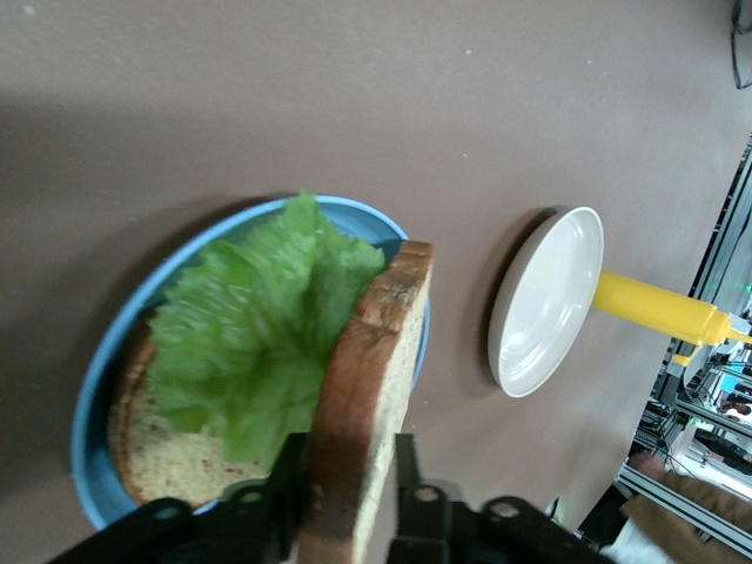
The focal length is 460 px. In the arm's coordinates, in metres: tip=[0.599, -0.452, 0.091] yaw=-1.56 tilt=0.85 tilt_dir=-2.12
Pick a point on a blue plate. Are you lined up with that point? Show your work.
Blue plate: pixel (106, 499)
Spot straight below the gripper: (306, 420)
Offset right in the picture ≈ -0.069 m
Offset up in the picture ≈ -0.035 m
Picture right, in the arm's axes = (cos(yaw), sin(yaw)) = (cos(-1.56), sin(-1.56)) = (0.011, -1.000)
Picture up, in the arm's axes = (-sin(yaw), cos(yaw)) = (1.000, 0.011)
Move = offset right * picture right + offset up * picture up = -0.069 * (0.011, -1.000) + (-0.035) * (1.000, 0.011) = (-0.036, 0.069) m
Goal = tip + move = (0.599, -0.452) + (-0.036, 0.069) = (0.563, -0.383) m
Length of the move = sqrt((-0.036)^2 + 0.069^2) = 0.078 m
Lined up (within 0.02 m)? 0.078 >= 0.02, so no
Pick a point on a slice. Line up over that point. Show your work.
Slice: pixel (361, 410)
Spot straight below the gripper: (306, 420)
Offset right in the picture ≈ -0.013 m, ignoring height (the point only appears right of the landing spot because of the viewpoint)
Offset up in the picture ≈ 0.046 m
Picture right, in the arm's axes = (cos(yaw), sin(yaw)) = (cos(-1.56), sin(-1.56)) = (0.011, -1.000)
Picture up, in the arm's axes = (-sin(yaw), cos(yaw)) = (1.000, 0.011)
Move = offset right * picture right + offset up * picture up = -0.013 * (0.011, -1.000) + 0.046 * (1.000, 0.011) = (0.046, 0.014) m
Goal = tip + move = (0.599, -0.452) + (0.046, 0.014) = (0.645, -0.438) m
Length of the move = sqrt(0.046^2 + 0.014^2) = 0.048 m
Lined up to begin with (within 0.02 m)? 0.048 >= 0.02, so no
